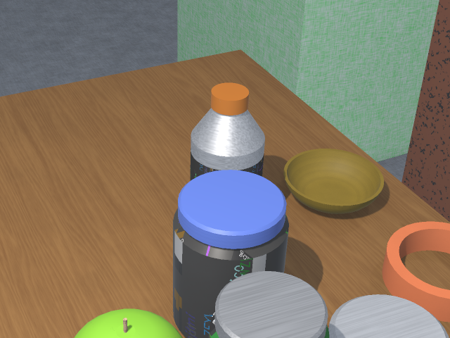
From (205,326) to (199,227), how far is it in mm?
84

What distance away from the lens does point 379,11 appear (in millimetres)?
2033

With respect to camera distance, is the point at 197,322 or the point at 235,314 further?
the point at 197,322

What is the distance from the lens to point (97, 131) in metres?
0.801

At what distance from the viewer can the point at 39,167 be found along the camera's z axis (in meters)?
0.742

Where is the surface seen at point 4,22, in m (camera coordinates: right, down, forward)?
(-0.904, -0.598, 3.115)

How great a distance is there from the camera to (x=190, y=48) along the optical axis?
259.0 cm

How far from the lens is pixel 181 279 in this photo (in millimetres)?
533

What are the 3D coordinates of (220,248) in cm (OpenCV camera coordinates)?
(-0.3, 5.3, 50.1)

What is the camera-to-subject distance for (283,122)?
2.729 feet

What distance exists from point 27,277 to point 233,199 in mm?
201

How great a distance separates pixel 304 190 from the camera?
71.9cm

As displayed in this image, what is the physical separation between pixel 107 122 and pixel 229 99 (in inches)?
10.34

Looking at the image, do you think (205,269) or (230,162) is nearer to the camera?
(205,269)

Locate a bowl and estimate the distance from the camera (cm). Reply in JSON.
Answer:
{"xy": [333, 180], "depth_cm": 73.6}

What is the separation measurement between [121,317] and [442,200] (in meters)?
0.852

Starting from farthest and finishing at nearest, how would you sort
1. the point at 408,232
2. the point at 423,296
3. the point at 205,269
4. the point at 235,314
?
the point at 408,232
the point at 423,296
the point at 205,269
the point at 235,314

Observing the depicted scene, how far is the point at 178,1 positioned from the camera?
2.586 meters
